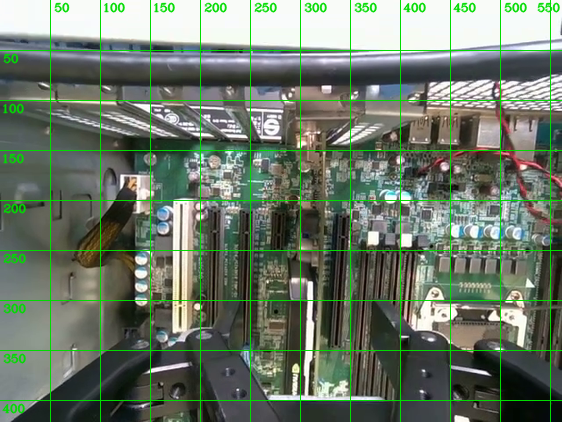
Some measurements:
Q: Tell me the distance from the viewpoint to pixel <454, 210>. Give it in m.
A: 0.228 m.
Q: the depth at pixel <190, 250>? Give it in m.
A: 0.224 m.
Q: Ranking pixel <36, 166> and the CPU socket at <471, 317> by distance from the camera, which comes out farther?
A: The CPU socket at <471, 317>.
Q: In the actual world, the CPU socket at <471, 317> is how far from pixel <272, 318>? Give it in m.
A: 0.135 m.
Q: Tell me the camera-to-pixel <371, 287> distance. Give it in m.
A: 0.230 m.
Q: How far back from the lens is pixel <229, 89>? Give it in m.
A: 0.112 m.
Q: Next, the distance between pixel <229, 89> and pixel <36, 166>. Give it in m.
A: 0.095 m.
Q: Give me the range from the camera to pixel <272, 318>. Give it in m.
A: 0.235 m.
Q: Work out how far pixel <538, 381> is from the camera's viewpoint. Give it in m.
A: 0.080 m.
